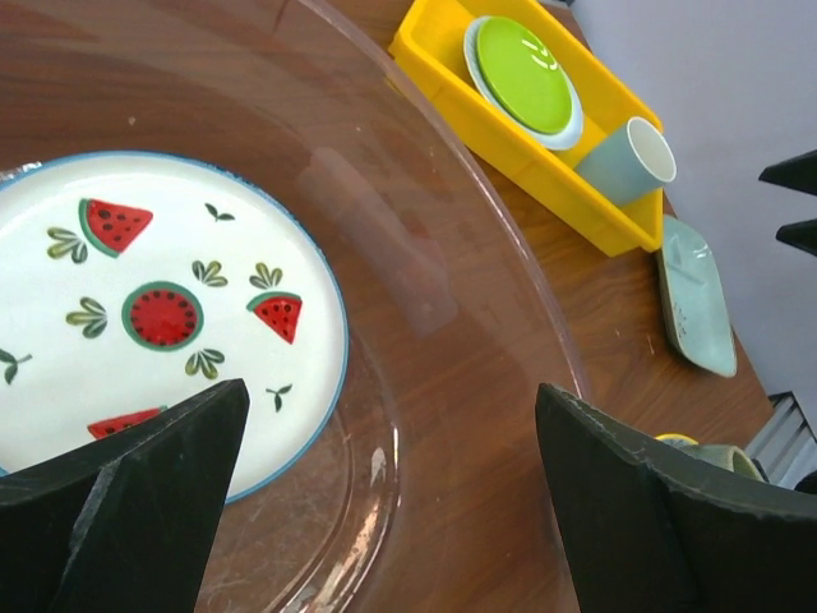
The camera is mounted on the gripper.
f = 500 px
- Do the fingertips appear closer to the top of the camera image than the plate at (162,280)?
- No.
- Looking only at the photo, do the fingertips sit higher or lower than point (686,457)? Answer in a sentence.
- The fingertips are higher in the photo.
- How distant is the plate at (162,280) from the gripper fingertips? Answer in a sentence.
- The gap from the gripper tips to the plate at (162,280) is around 197 millimeters.
